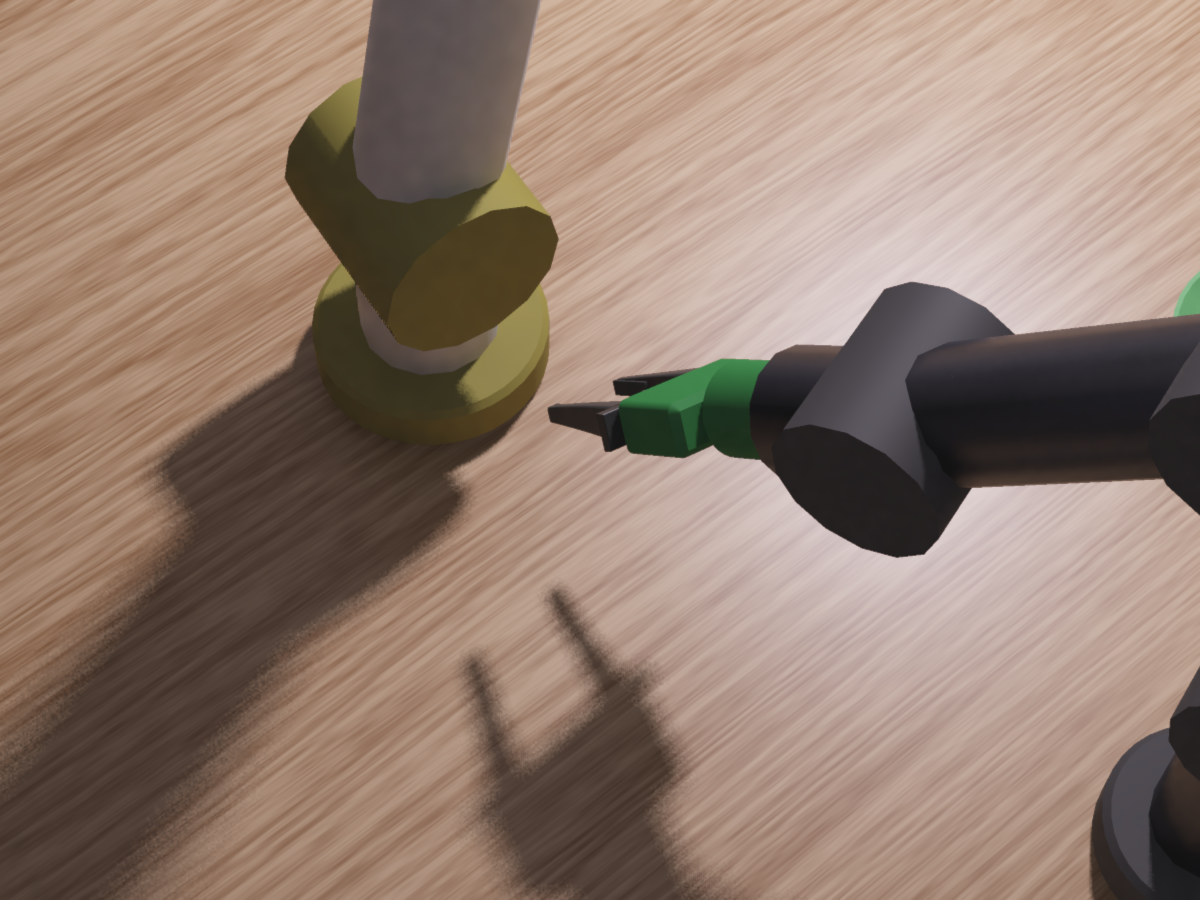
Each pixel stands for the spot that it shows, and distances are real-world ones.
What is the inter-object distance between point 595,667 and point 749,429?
22.8cm

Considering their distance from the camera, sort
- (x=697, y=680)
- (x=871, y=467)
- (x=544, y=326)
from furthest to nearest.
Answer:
(x=544, y=326), (x=697, y=680), (x=871, y=467)

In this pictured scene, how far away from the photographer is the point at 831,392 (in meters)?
0.99

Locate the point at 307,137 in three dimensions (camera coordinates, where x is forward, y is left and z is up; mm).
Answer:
(1217, 163, 174)

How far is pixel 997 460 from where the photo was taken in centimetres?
95.3

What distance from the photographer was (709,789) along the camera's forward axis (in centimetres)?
120.4

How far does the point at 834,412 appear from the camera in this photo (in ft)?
3.22

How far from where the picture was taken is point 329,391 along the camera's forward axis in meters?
1.33

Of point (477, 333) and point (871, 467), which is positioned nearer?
point (871, 467)

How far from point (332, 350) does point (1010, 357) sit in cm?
49.9

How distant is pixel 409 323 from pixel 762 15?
437mm

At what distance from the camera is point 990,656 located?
125.0 cm

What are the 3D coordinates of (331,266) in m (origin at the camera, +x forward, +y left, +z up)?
(1.389, 0.171, 0.117)

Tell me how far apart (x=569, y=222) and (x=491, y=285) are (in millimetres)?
198

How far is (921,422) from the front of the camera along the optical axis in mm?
975

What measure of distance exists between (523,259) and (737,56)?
1.111ft

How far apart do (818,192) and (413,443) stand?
0.32 meters

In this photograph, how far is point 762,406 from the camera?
3.450 feet

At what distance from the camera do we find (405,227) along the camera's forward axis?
1.17 metres

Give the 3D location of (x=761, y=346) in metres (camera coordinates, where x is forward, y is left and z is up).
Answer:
(1.361, -0.101, 0.064)

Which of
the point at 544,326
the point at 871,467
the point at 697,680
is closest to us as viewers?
the point at 871,467
